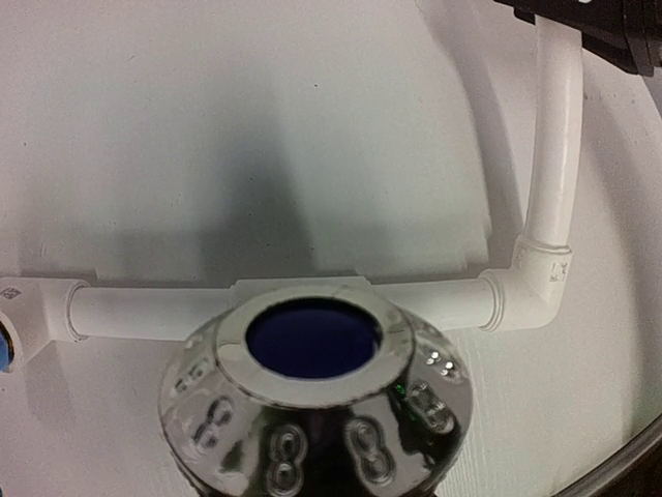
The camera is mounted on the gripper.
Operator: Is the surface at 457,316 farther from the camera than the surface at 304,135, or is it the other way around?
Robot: the surface at 304,135
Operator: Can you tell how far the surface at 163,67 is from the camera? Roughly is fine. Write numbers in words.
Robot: twenty centimetres
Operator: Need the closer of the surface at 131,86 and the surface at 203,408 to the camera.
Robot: the surface at 203,408
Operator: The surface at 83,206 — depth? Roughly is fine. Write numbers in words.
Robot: eighteen centimetres
